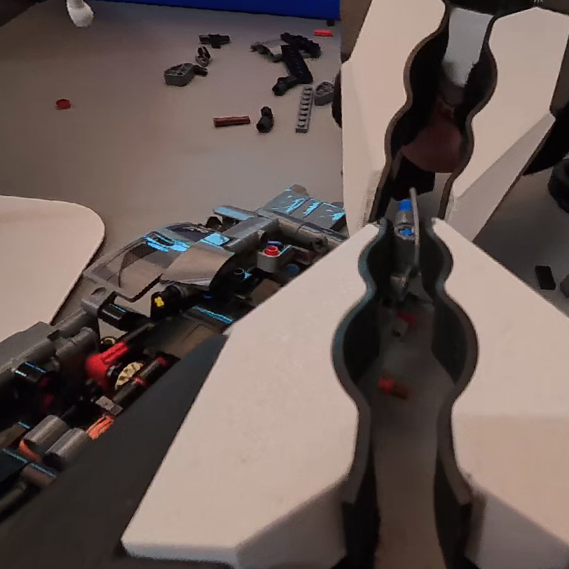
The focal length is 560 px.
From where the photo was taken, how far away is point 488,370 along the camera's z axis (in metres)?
0.08

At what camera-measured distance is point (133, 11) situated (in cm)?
54.7

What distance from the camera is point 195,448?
79 mm

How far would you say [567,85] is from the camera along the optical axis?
161 millimetres

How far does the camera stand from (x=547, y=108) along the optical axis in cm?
15.9

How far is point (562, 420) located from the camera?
0.234 feet

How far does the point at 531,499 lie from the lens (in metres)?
0.06
